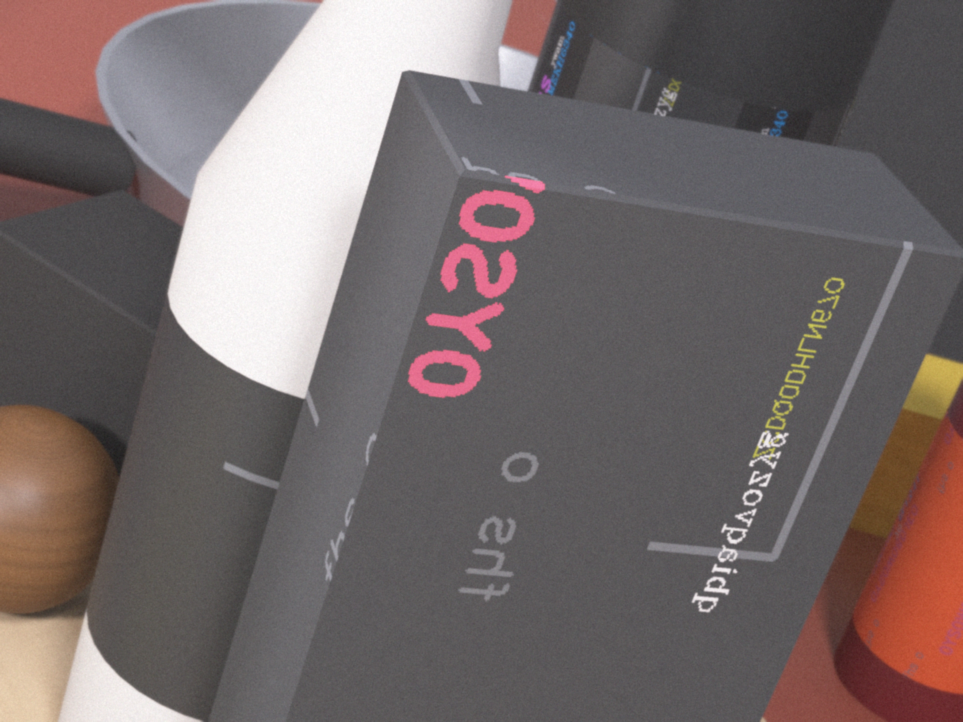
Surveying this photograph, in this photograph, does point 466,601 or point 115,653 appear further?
point 115,653

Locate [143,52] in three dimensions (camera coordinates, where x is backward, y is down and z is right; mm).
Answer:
(-702, -103, -113)

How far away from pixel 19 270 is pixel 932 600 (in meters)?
0.243

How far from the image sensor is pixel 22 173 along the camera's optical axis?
1.994 ft

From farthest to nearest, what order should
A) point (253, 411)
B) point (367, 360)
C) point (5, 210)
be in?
point (5, 210) → point (253, 411) → point (367, 360)

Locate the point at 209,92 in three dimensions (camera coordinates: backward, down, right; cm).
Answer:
(-73.8, -9.5, -9.6)

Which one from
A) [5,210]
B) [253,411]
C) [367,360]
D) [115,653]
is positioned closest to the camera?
[367,360]

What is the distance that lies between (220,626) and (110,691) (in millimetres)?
33

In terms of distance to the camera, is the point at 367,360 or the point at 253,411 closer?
the point at 367,360

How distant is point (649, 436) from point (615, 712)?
56mm

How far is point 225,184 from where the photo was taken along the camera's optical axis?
14.59 inches

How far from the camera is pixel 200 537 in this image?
389 mm

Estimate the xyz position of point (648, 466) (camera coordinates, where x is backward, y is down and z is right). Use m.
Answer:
(-0.325, 0.016, 0.026)

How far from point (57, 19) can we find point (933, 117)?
1.717ft

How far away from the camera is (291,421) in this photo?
0.374 meters

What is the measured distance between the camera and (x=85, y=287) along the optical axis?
0.486m

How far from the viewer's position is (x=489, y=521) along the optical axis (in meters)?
0.323

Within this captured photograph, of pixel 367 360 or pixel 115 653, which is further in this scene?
pixel 115 653

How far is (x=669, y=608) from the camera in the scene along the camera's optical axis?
34.2cm

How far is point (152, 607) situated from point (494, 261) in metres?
0.135

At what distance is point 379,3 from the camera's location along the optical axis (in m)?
0.354

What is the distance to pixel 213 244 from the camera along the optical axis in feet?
1.216

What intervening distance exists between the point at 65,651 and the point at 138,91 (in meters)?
0.268
